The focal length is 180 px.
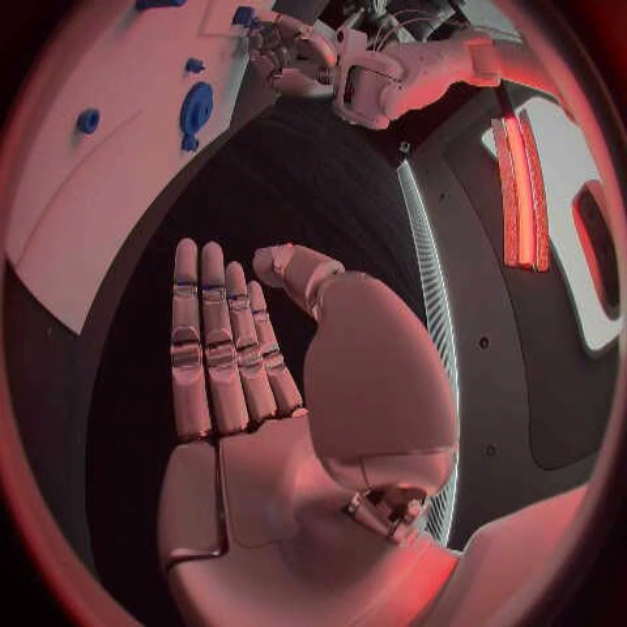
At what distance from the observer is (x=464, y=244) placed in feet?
4.279

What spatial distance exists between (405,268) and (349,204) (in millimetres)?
782

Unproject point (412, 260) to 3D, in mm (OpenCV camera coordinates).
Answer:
(1144, -461, 1744)

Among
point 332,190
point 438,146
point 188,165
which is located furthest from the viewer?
point 438,146

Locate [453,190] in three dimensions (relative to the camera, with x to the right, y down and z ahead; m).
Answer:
(1.661, -1.125, 1.436)

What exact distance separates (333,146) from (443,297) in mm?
1614

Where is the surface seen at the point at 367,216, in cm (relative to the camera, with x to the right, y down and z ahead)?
(49.9, -66.0, 138.4)

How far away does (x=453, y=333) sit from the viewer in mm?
1314

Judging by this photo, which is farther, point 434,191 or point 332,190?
point 434,191

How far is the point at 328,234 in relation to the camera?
3.418ft

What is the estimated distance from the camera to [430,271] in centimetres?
168.8

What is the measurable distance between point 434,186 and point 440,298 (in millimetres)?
1238

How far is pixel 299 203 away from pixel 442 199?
1.856 meters

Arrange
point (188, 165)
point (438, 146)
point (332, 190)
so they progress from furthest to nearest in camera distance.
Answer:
point (438, 146) > point (332, 190) > point (188, 165)

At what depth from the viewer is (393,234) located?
1.607 metres

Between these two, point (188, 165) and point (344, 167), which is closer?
point (188, 165)

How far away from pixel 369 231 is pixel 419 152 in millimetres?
2006

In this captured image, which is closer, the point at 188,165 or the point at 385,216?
the point at 188,165

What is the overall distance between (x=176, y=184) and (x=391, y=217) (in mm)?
1949

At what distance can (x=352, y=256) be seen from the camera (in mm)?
1117

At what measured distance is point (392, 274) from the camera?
1382 millimetres

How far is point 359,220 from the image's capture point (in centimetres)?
129.5

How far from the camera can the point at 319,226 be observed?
3.319 feet
